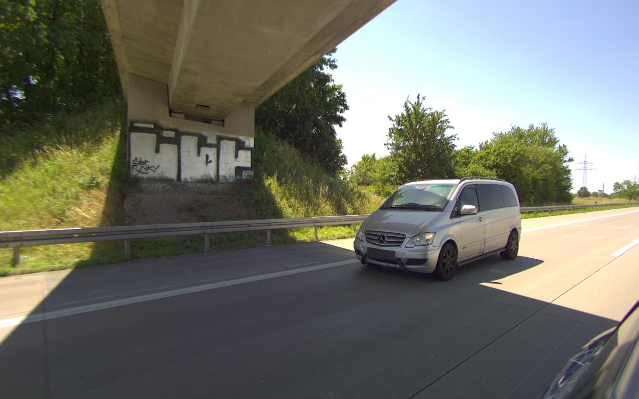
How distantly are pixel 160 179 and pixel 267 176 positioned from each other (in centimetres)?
556

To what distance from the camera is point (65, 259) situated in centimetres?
732

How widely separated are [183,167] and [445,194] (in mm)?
11404

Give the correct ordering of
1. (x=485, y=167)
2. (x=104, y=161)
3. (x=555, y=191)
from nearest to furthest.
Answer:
(x=104, y=161)
(x=485, y=167)
(x=555, y=191)

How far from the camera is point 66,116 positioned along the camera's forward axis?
18.2 metres

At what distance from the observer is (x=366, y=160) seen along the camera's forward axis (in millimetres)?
42205

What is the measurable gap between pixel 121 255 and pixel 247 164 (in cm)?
994

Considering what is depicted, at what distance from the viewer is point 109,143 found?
589 inches

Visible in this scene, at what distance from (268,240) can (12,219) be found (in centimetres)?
690

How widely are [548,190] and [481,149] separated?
1383 cm

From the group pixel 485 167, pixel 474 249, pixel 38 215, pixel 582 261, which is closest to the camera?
pixel 474 249

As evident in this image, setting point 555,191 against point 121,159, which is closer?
point 121,159

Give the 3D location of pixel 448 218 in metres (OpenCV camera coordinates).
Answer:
(2.47, 0.41, 6.11)

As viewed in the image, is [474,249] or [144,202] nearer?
[474,249]

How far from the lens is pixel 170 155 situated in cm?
1475

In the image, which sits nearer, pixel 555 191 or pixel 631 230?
pixel 631 230

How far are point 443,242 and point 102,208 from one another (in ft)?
34.7

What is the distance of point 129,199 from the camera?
1182 cm

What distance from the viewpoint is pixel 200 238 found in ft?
37.4

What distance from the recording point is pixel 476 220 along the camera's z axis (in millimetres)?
6634

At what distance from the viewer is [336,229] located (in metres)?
14.2

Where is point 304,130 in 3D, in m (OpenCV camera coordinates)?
(-0.78, -4.67, 24.56)

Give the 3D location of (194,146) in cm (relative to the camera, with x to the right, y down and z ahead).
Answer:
(-563, -223, 1544)
